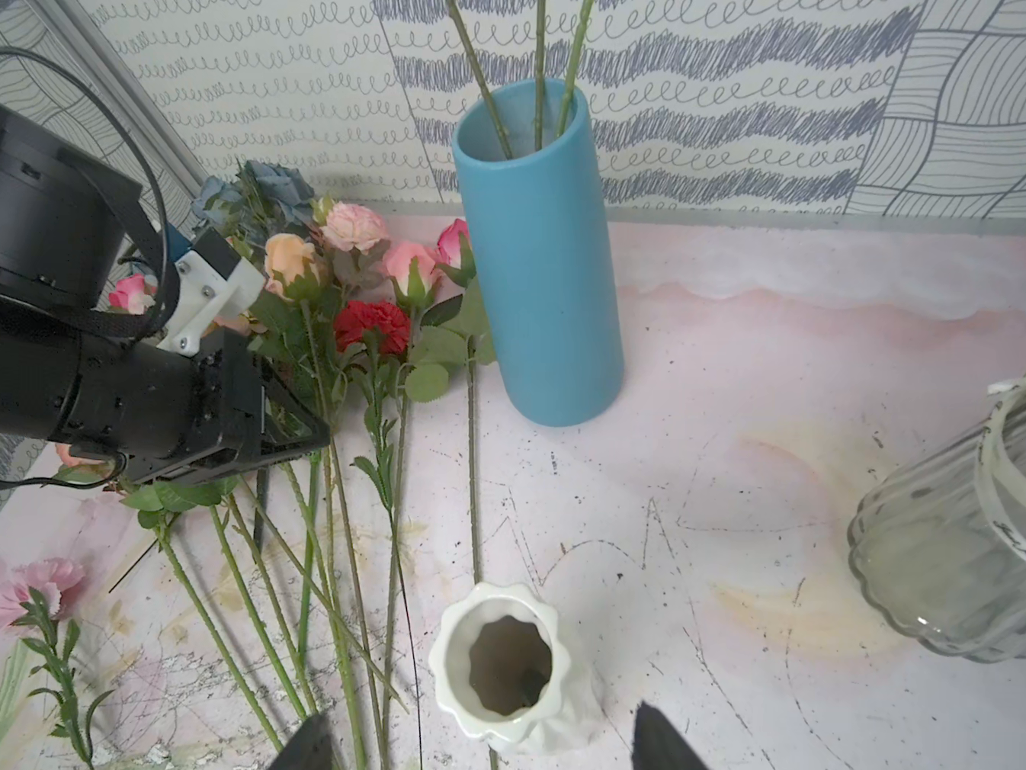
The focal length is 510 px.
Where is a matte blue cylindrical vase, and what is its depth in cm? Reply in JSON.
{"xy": [530, 198], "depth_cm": 25.8}
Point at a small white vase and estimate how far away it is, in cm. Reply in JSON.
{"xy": [530, 722], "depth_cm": 17.1}
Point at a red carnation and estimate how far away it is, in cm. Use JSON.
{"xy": [363, 316], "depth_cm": 45.2}
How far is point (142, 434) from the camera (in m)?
0.260
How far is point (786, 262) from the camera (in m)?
0.436
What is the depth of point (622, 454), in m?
0.398
